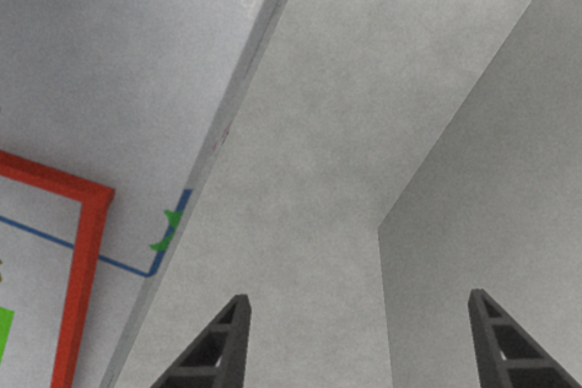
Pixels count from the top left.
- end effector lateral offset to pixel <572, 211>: Right 9 in
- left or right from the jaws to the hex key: Left
